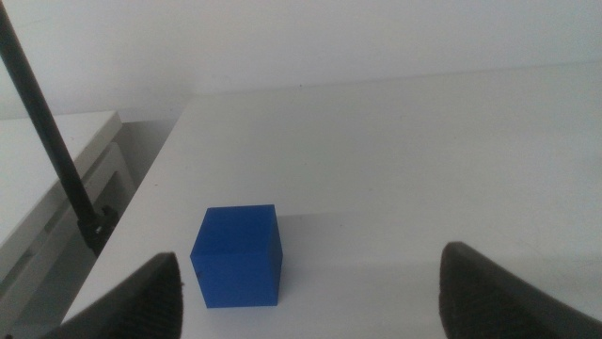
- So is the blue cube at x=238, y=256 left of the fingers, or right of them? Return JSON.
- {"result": "left"}
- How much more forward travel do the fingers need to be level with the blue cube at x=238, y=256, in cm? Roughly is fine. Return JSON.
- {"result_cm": 12}
